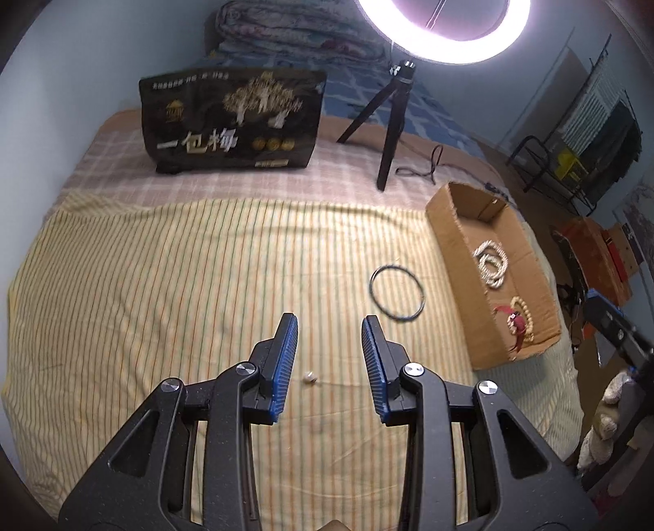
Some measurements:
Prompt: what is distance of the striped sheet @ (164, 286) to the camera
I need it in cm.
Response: 21.3

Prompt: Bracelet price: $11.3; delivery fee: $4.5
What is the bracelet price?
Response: $11.3

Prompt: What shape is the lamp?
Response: The lamp is ring-shaped.

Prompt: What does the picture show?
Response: Two black gripper jaws with blue pads reach over a bed with a striped sheet, where a dark bag, a dark ring, a small pale bead and a cardboard box of beaded jewellery lie near a ring light on a tripod.

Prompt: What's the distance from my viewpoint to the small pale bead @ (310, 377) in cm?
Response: 20.7

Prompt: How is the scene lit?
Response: A bright, overexposed lamp glows at the top, while the room's edges are dimmer.

